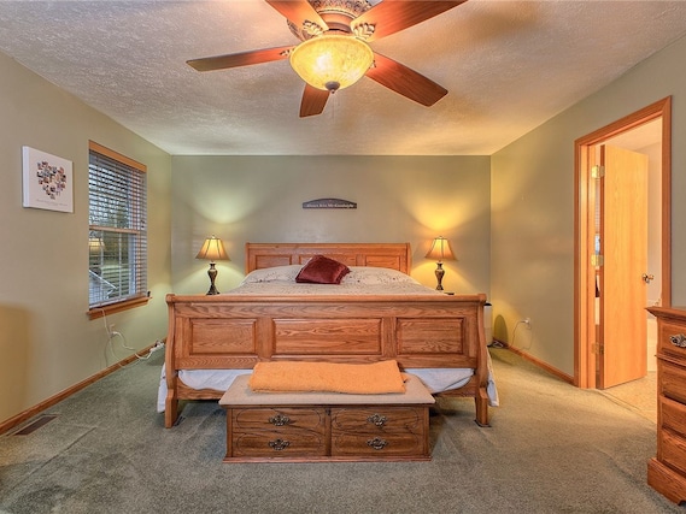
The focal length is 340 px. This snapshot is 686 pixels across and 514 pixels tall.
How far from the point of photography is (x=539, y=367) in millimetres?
3346

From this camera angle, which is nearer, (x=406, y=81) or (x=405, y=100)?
(x=406, y=81)

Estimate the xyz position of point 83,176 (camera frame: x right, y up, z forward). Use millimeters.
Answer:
(-2136, 665, 2734)

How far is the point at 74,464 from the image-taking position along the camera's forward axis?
5.71ft

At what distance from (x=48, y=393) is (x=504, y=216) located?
455 centimetres

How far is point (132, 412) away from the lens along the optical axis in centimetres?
231

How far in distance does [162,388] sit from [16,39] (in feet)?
7.24

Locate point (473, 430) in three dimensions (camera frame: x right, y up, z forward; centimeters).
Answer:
(80, -108, 217)

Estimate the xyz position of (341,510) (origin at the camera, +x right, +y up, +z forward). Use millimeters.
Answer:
(-8, -1095, 1481)

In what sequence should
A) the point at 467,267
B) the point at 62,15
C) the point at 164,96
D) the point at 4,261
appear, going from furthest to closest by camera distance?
1. the point at 467,267
2. the point at 164,96
3. the point at 4,261
4. the point at 62,15

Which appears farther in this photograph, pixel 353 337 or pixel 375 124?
pixel 375 124

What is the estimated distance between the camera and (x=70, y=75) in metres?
2.27

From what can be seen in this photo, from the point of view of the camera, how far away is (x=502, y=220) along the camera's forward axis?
4120mm

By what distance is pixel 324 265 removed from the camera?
3624 mm

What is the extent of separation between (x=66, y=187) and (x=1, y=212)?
56 centimetres

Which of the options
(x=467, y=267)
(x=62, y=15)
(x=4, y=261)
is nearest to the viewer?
(x=62, y=15)

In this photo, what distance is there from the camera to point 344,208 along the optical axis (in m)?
4.24

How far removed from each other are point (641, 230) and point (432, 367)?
2.27 metres

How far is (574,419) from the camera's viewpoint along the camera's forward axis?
2.35m

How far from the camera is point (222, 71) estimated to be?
225 cm

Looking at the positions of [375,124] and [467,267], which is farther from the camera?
[467,267]

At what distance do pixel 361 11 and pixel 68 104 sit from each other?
2429mm

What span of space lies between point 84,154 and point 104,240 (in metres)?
0.79
